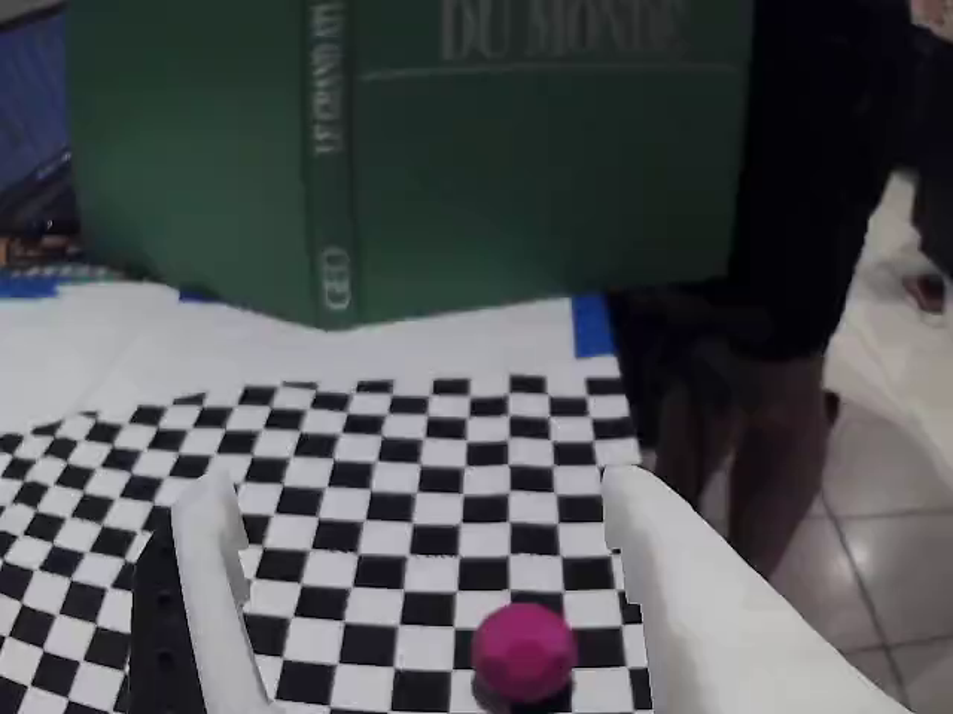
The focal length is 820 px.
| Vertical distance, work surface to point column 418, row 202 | 2.9 inches. |
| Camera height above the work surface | 9.0 inches. |
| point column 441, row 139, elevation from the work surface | 4.4 inches. |
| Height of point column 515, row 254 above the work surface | 1.3 inches. |
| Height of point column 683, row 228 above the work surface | 1.6 inches. |
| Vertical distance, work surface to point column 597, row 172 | 3.3 inches. |
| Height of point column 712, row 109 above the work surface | 4.9 inches. |
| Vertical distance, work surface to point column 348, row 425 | 0.0 inches. |
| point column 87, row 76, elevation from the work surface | 6.0 inches. |
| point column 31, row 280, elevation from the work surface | 0.0 inches. |
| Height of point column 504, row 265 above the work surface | 1.1 inches. |
